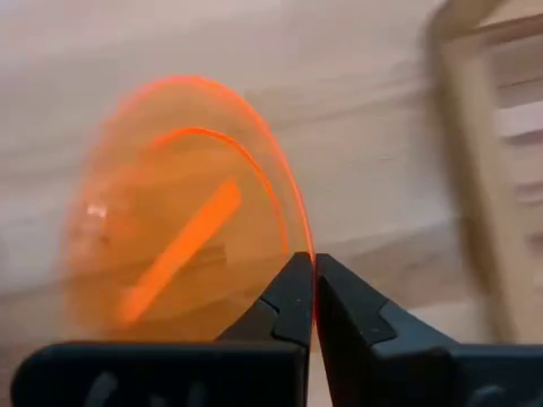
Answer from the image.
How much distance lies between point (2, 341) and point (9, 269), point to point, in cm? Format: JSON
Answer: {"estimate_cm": 3.9}
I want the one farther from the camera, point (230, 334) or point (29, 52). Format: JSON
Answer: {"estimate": "point (29, 52)"}
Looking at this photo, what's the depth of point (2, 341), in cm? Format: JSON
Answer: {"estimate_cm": 19.7}
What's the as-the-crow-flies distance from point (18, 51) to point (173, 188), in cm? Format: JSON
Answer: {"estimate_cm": 11.1}
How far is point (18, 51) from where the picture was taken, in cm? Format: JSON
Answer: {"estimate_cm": 19.9}
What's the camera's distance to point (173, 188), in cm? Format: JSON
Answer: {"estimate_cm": 19.6}
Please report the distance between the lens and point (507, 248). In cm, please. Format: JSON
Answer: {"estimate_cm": 17.8}
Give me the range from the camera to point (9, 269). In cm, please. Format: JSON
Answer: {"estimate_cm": 19.7}
